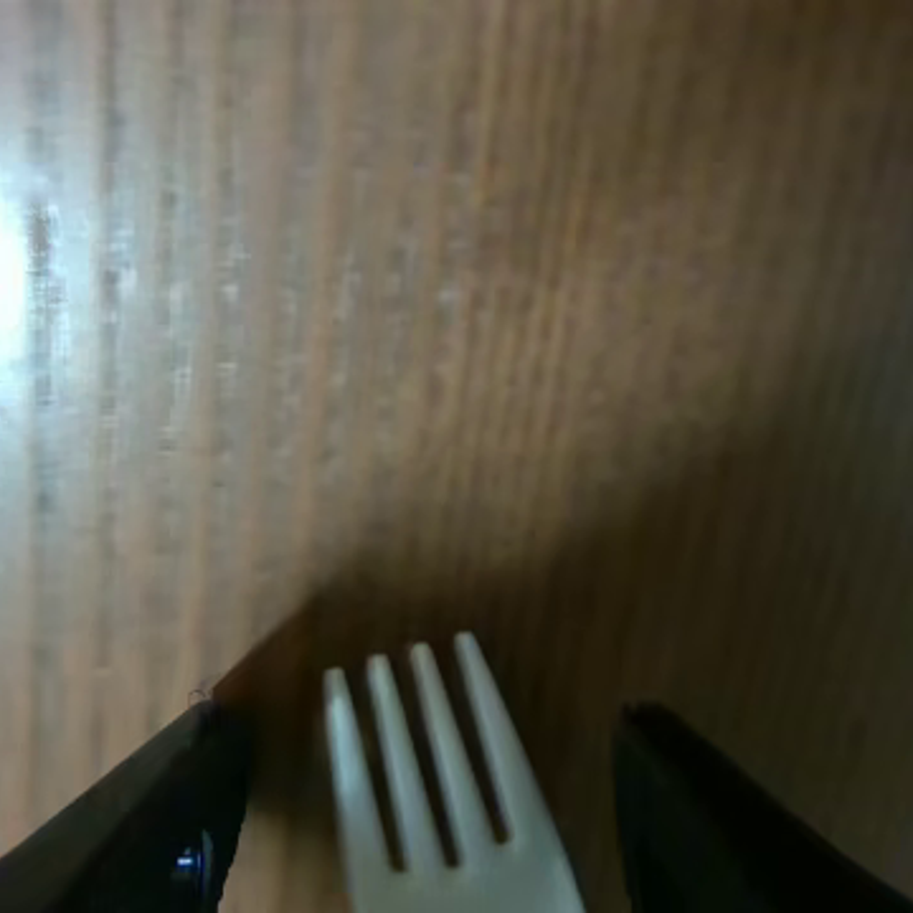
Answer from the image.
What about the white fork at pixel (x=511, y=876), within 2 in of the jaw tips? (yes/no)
Yes

